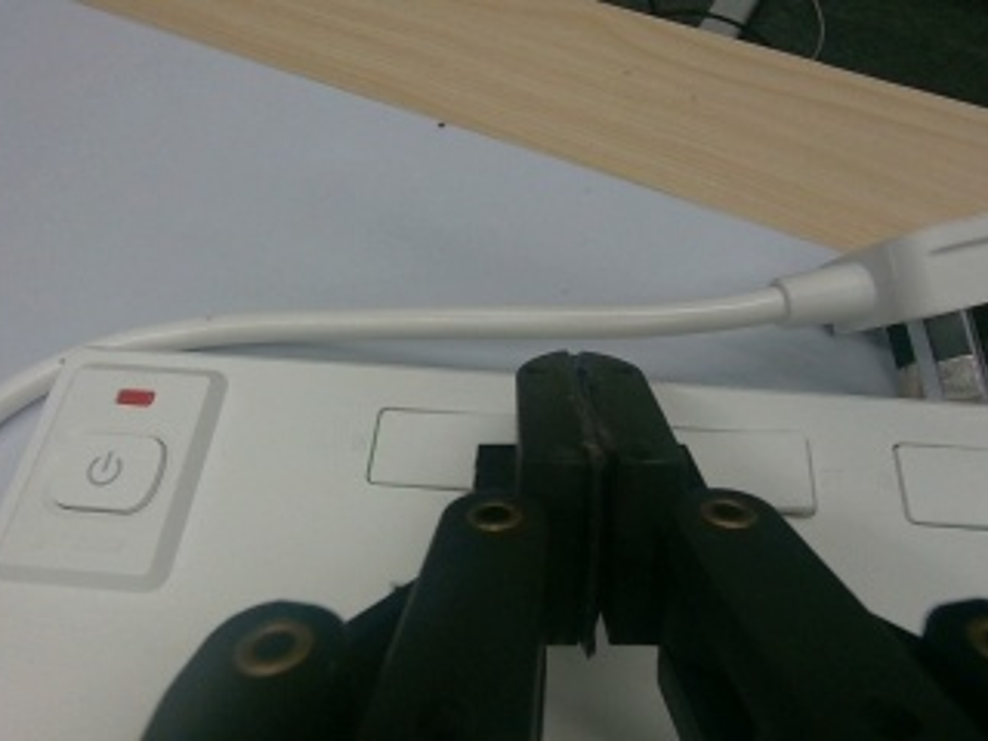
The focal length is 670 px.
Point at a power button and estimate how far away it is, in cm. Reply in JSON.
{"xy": [109, 470], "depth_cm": 11.1}
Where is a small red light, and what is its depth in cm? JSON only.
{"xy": [137, 396], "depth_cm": 11.8}
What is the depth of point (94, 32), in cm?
20.9
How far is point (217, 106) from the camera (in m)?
0.19
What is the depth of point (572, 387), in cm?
9.1
